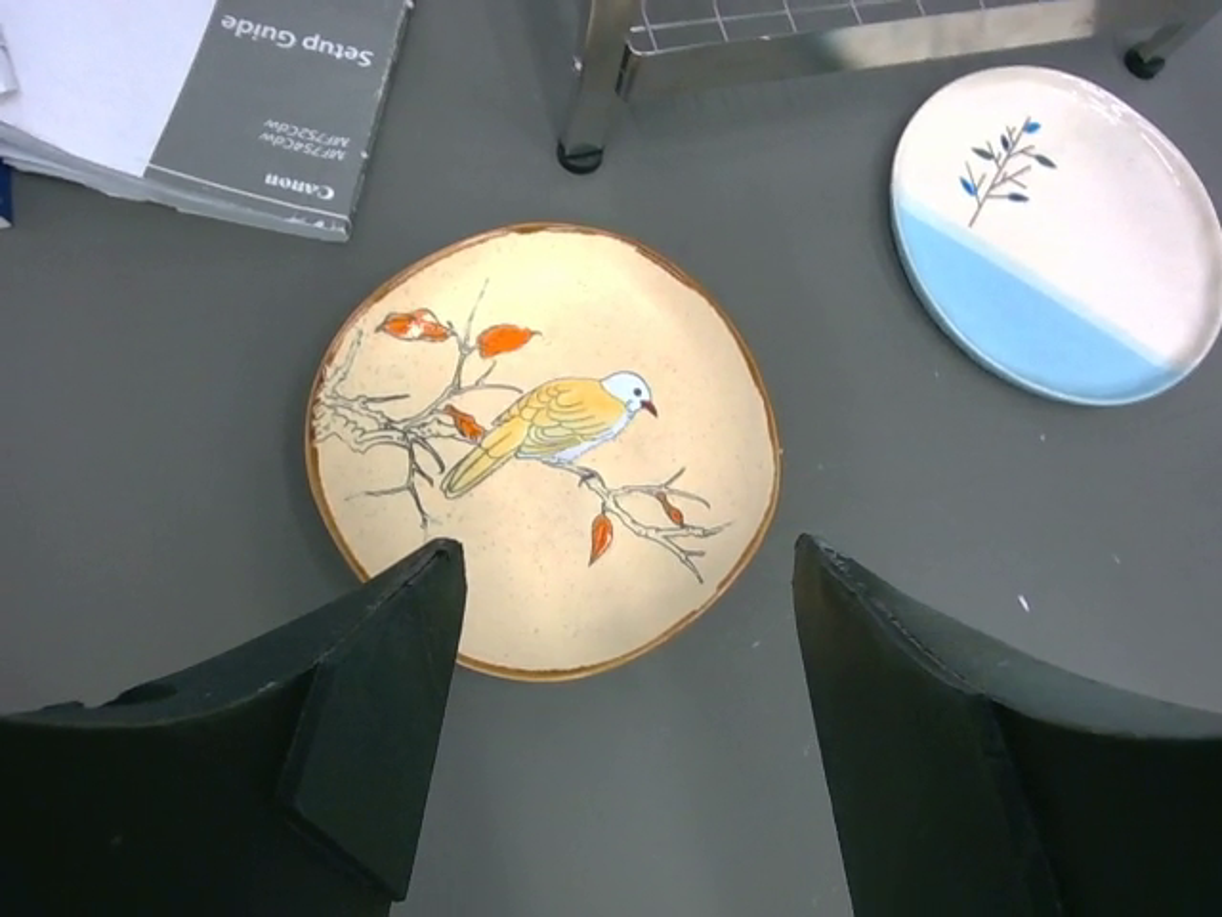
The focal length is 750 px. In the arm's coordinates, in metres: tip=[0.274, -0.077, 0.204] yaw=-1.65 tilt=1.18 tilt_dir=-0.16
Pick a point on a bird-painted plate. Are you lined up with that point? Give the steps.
Bird-painted plate: at (545, 449)
Where the gripper would land if it went straight down: (559, 628)
Offset right in the picture ≈ -0.008 m
Offset up in the picture ≈ 0.078 m
Picture right, in the arm's axes = (cos(yaw), sin(yaw)) = (cos(-1.65), sin(-1.65)) = (-0.079, -0.997)
Picture up, in the arm's axes = (-sin(yaw), cos(yaw)) = (0.997, -0.079)
Move = offset right · picture right + offset up · picture up = -0.008 · (-0.079, -0.997) + 0.078 · (0.997, -0.079) = (0.078, 0.002) m
New position = tip + move = (0.274, -0.077) + (0.078, 0.002) = (0.352, -0.075) m
Length of the move = √(0.078² + 0.002²) = 0.078 m
Lined up (within 0.02 m)? 0.078 ≥ 0.02, so no
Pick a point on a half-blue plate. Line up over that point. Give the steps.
Half-blue plate: at (1060, 230)
Where the gripper would land if it went straight down: (559, 628)
Offset right in the picture ≈ 0.279 m
Offset up in the picture ≈ 0.223 m
Picture right, in the arm's axes = (cos(yaw), sin(yaw)) = (cos(-1.65), sin(-1.65)) = (-0.079, -0.997)
Picture up, in the arm's axes = (-sin(yaw), cos(yaw)) = (0.997, -0.079)
Move = offset right · picture right + offset up · picture up = 0.279 · (-0.079, -0.997) + 0.223 · (0.997, -0.079) = (0.200, -0.296) m
New position = tip + move = (0.274, -0.077) + (0.200, -0.296) = (0.474, -0.373) m
Length of the move = √(0.200² + (-0.296)²) = 0.357 m
Already lined up (within 0.02 m)? 0.357 ≥ 0.02, so no
